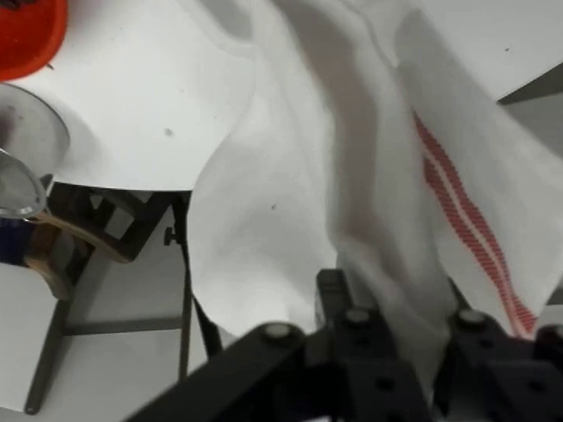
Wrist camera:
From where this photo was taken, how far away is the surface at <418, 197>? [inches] Roughly 5.7 inches from the viewpoint.
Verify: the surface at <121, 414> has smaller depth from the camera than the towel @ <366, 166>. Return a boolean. false
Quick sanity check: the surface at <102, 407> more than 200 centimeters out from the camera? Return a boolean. false
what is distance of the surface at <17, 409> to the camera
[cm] About 103.8 centimeters from the camera.
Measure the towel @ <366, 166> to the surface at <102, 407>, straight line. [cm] It comes to 102.2 centimeters.
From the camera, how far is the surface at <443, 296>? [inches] I'd say 5.4 inches.
